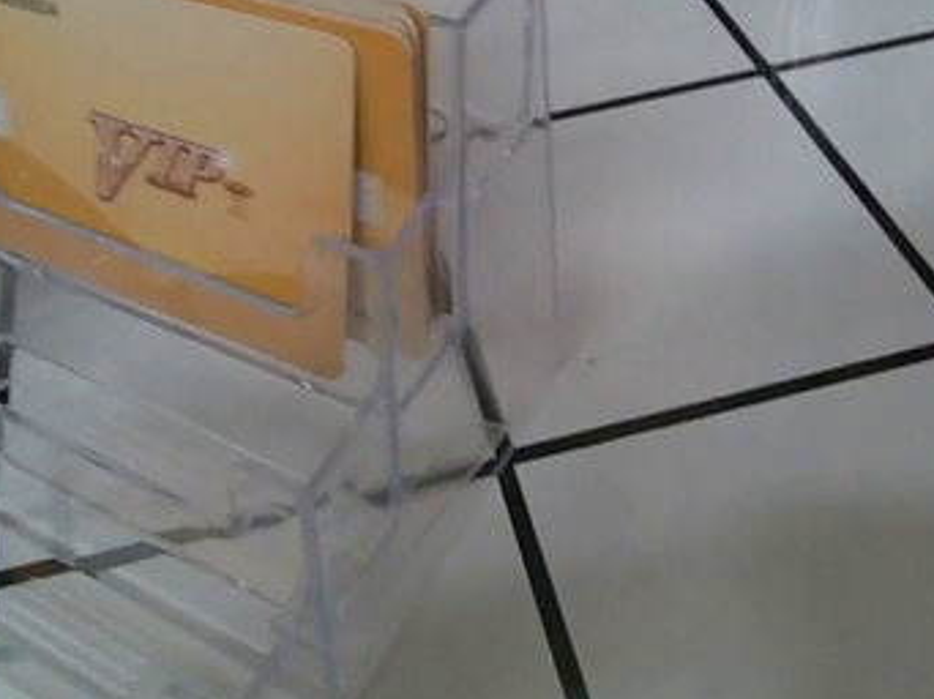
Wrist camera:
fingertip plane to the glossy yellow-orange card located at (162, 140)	9 centimetres.
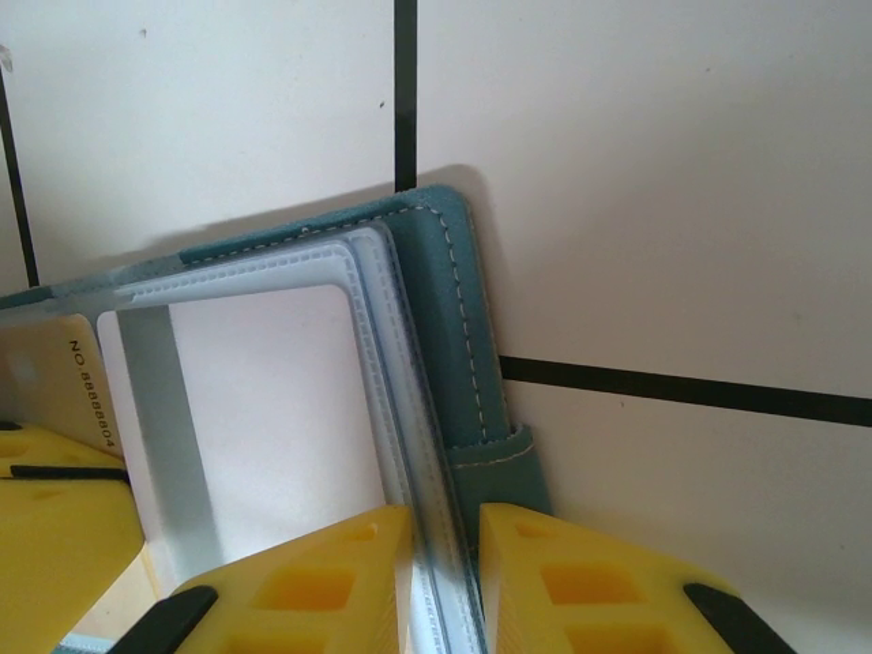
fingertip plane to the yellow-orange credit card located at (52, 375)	3 centimetres.
